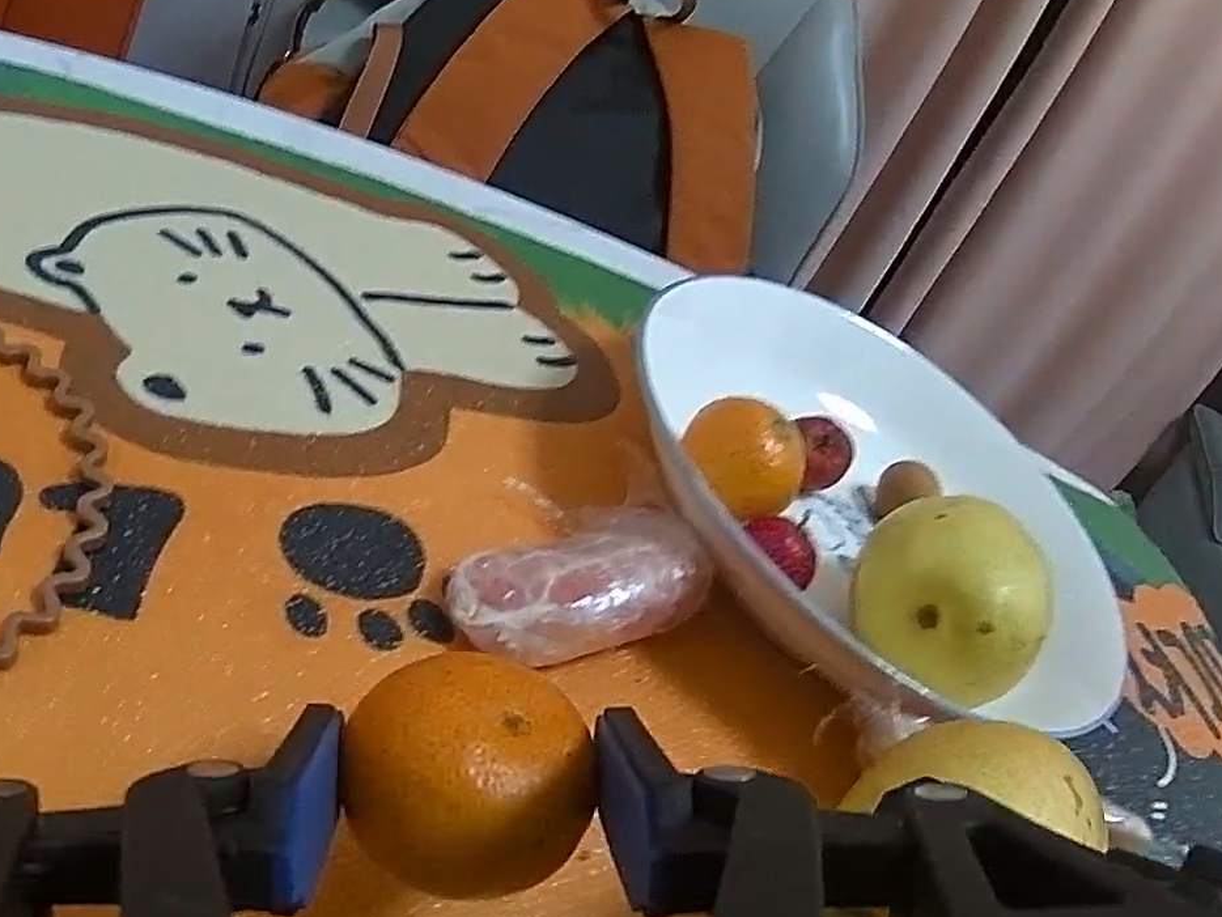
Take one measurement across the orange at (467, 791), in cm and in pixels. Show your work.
Real size ≈ 3.7 cm
Endpoints: (467, 653), (467, 898)
Size in pixels = 898 − 653 = 245 px
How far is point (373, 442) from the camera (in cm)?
27.2
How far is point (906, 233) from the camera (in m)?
1.45
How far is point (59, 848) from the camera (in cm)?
8.8
